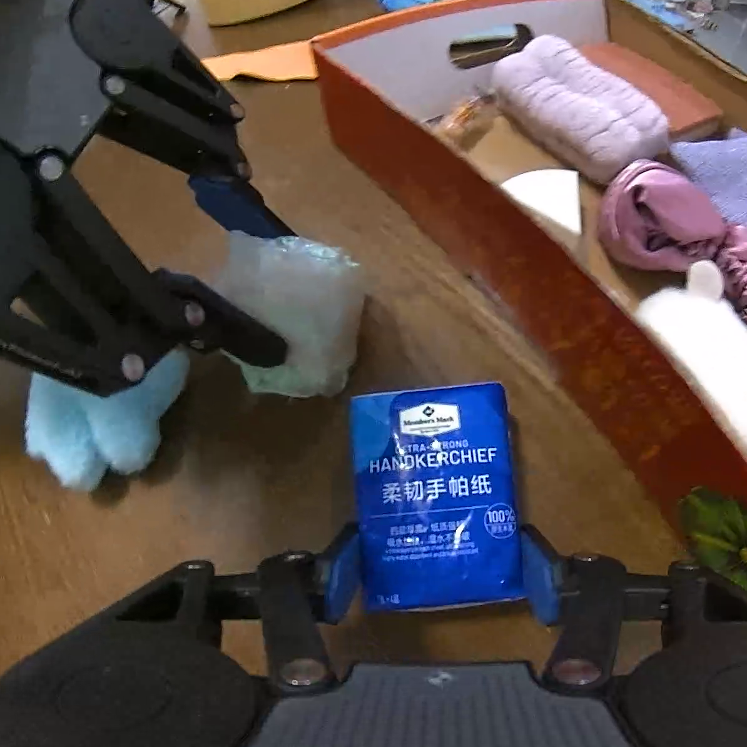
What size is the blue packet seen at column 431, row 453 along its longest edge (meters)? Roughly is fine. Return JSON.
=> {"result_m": 0.07}
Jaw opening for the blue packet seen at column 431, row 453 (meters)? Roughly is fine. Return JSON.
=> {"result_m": 0.05}
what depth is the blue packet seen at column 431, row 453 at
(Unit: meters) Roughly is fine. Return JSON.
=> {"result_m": 0.14}
